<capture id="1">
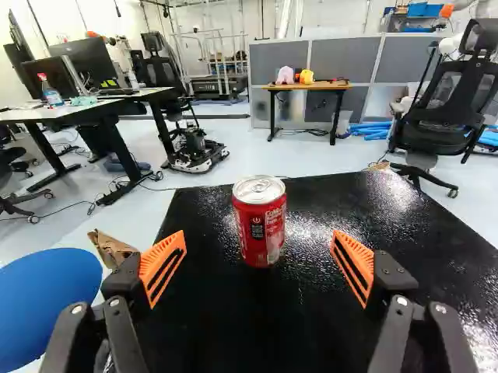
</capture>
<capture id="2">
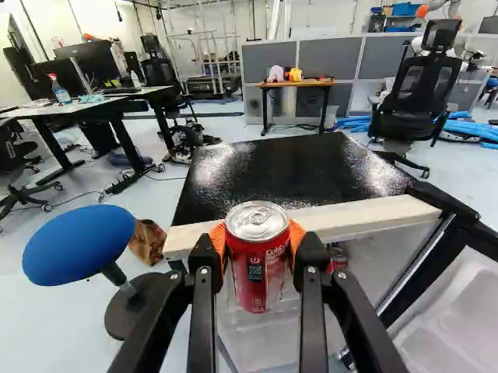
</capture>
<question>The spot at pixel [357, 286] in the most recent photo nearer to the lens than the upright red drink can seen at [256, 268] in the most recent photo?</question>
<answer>Yes</answer>
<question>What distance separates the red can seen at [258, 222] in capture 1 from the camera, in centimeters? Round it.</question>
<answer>19 cm.</answer>
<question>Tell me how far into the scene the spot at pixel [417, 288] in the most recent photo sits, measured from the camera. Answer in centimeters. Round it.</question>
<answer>Close to 36 cm.</answer>
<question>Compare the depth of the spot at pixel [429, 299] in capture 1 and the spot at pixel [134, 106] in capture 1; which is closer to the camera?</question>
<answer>The spot at pixel [429, 299] in capture 1 is the nearer one.</answer>
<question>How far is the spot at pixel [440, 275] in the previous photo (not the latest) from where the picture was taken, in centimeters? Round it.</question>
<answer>Approximately 21 cm.</answer>
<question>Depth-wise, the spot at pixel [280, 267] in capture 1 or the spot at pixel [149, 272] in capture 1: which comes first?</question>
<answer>The spot at pixel [149, 272] in capture 1, it seems.</answer>
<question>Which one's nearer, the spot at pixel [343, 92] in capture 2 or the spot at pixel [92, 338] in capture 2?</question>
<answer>The spot at pixel [92, 338] in capture 2, it seems.</answer>
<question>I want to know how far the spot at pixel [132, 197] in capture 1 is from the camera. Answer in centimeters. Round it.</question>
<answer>Approximately 175 cm.</answer>
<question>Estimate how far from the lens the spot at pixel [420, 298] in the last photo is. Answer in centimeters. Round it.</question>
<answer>Its depth is about 35 cm.</answer>
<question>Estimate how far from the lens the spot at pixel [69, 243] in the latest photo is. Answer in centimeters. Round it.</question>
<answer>54 cm, roughly.</answer>
